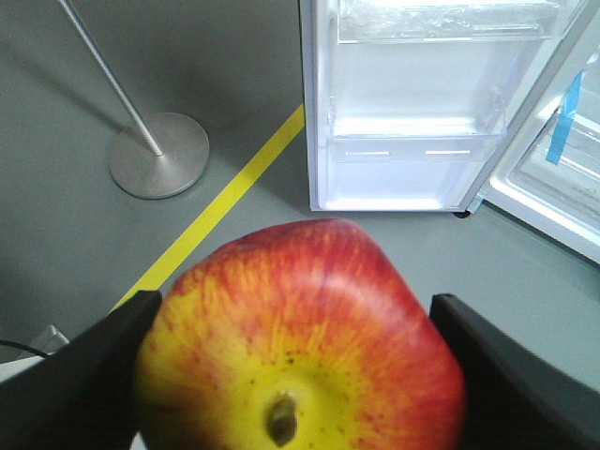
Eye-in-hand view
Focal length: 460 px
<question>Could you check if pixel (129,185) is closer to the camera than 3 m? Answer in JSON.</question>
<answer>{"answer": true}</answer>
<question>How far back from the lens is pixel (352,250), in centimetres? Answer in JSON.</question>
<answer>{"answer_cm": 10.1}</answer>
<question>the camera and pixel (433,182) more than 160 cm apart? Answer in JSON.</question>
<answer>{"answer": false}</answer>
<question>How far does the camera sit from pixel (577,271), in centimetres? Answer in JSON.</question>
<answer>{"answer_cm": 111.8}</answer>
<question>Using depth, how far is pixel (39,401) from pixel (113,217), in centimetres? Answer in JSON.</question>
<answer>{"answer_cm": 125.9}</answer>
